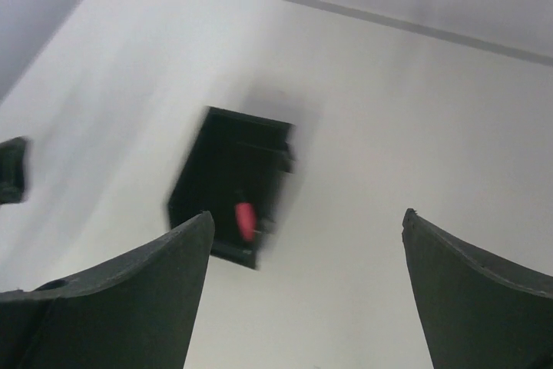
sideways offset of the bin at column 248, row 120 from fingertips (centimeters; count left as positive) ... 8
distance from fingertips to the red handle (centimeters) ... 28
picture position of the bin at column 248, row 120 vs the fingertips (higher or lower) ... higher
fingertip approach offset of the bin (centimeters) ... 24
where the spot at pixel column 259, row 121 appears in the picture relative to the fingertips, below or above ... above
